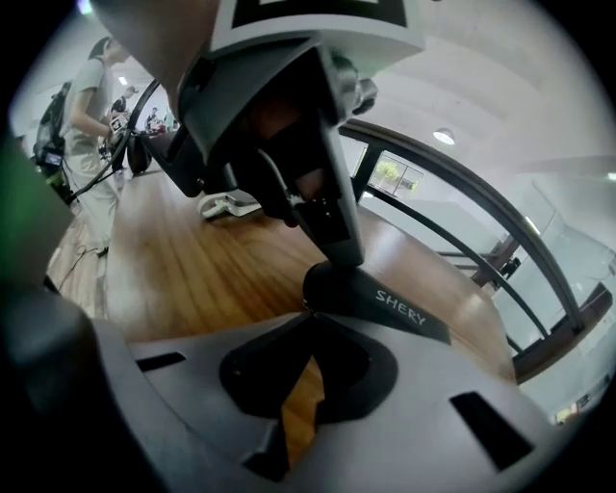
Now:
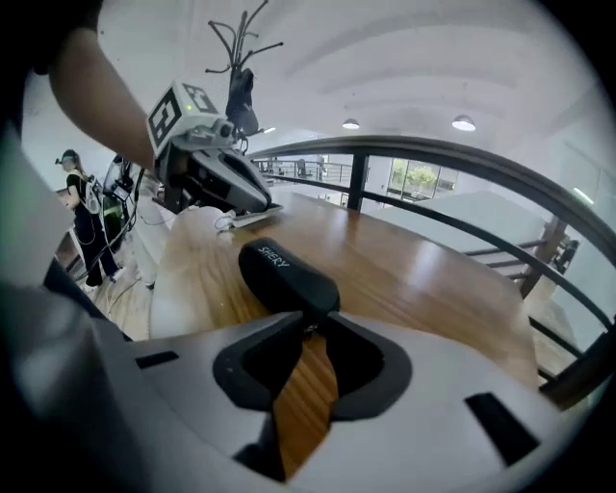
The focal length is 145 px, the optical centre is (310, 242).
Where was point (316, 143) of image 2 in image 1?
hidden
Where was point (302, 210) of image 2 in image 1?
hidden
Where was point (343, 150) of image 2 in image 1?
[357, 135]
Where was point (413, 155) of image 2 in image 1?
[434, 167]
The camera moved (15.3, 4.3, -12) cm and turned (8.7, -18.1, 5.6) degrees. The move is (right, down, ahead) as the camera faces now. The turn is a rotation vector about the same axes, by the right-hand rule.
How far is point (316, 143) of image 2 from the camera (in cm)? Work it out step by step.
Match in image 1: hidden, so can't triangulate
Depth by eye ≈ 68.9 cm
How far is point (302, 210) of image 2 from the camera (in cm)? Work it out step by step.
Match in image 1: hidden, so can't triangulate
Depth by eye ≈ 52.9 cm
